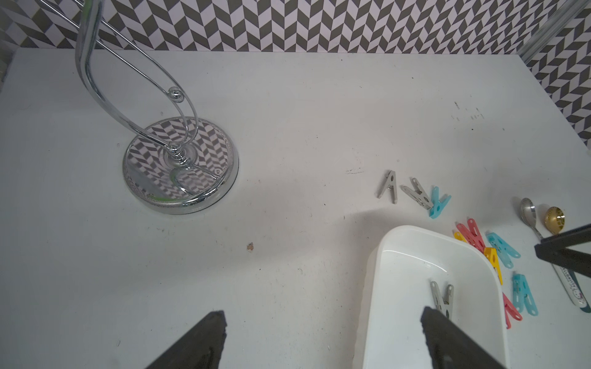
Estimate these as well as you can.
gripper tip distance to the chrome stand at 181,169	29.6 centimeters.
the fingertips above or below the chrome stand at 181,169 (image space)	Below.
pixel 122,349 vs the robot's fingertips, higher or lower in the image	Lower.
